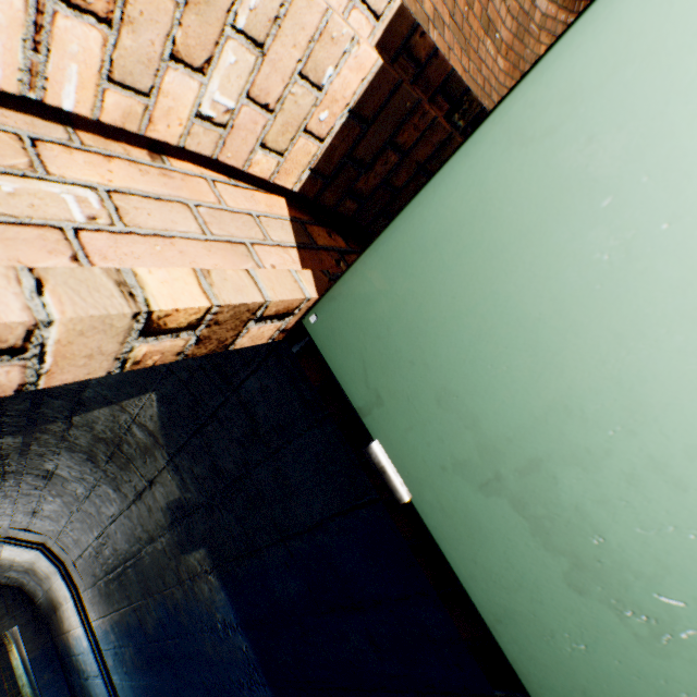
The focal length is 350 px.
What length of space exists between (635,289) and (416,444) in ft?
1.42

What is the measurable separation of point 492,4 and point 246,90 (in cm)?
304

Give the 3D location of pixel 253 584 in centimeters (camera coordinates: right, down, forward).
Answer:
(-49, 122, 181)

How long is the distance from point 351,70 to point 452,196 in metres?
0.42

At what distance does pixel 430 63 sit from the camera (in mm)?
865

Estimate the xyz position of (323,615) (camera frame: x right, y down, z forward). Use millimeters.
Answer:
(-106, 1155, 1506)

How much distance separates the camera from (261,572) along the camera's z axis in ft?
5.70

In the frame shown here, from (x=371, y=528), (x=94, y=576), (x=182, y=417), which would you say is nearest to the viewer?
(x=371, y=528)

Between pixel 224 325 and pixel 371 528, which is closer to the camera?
pixel 224 325

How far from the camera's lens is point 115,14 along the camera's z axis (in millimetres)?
507

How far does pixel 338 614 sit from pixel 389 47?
1921 mm

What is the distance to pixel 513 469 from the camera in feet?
1.93

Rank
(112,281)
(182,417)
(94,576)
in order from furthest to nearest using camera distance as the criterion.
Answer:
(94,576) > (182,417) > (112,281)

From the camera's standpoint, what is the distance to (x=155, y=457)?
85.6 inches

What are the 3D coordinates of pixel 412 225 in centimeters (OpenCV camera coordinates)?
(11, -22, 62)

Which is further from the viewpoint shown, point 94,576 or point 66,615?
point 66,615

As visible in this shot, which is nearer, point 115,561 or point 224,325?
point 224,325

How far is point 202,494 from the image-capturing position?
1966 millimetres

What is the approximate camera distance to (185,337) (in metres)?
0.62

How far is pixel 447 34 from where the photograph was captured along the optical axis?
2.12 m

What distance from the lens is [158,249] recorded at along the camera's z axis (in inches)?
23.9

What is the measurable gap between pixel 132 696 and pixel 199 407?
404 centimetres

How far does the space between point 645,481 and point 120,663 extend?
525 cm
